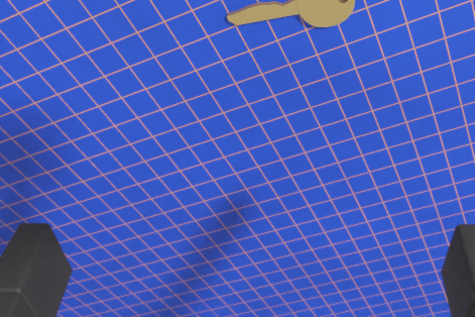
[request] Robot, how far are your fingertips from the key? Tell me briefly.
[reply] About 4.4 inches straight-line.
